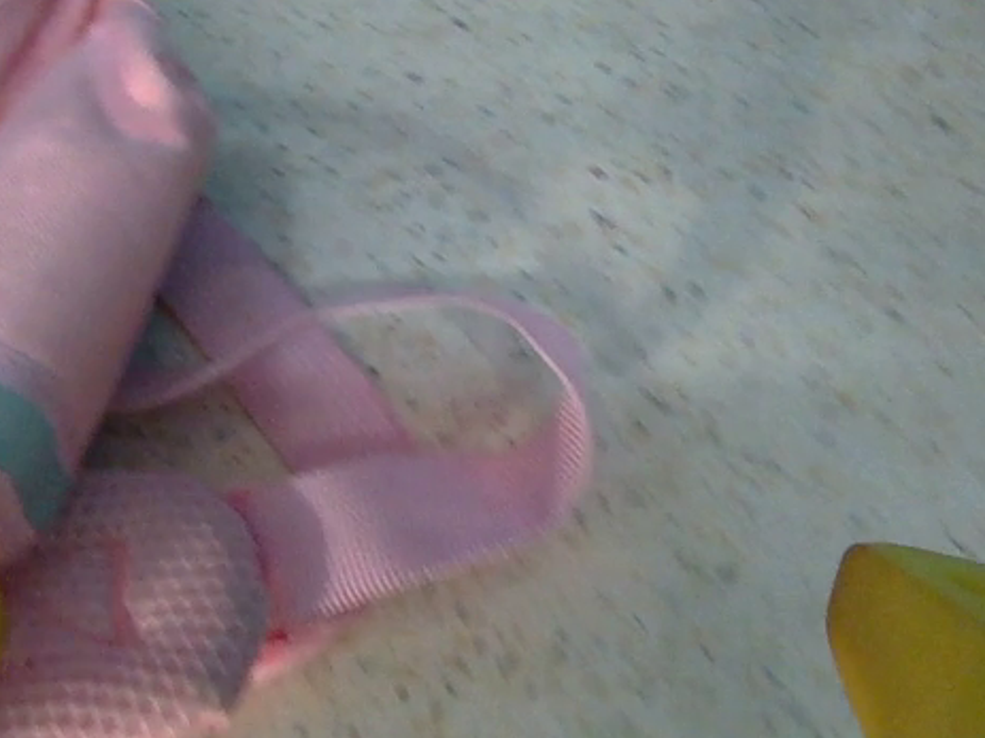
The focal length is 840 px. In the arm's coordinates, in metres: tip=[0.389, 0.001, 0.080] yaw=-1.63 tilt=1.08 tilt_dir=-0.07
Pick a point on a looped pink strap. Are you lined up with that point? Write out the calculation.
Looped pink strap: pixel (420, 445)
Spot straight below the gripper: (405, 698)
Offset right in the picture ≈ 0.003 m
Offset up in the picture ≈ 0.048 m
Picture right, in the arm's axes = (cos(yaw), sin(yaw)) = (cos(-1.63), sin(-1.63)) = (-0.059, -0.998)
Picture up, in the arm's axes = (-sin(yaw), cos(yaw)) = (0.998, -0.059)
Move = offset right · picture right + offset up · picture up = 0.003 · (-0.059, -0.998) + 0.048 · (0.998, -0.059) = (0.048, -0.006) m
Goal = tip + move = (0.389, 0.001) + (0.048, -0.006) = (0.437, -0.005) m
Distance to move = √(0.048² + (-0.006)²) = 0.048 m
Lined up (within 0.02 m)? 0.048 ≥ 0.02, so no
